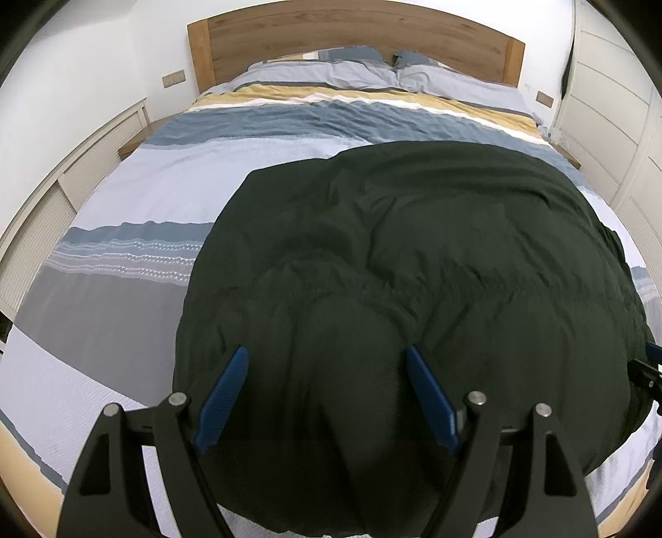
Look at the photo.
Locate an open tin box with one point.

not in this picture

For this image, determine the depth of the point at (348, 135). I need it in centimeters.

50.5

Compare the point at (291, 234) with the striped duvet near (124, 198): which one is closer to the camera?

point at (291, 234)

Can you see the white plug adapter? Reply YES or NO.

NO

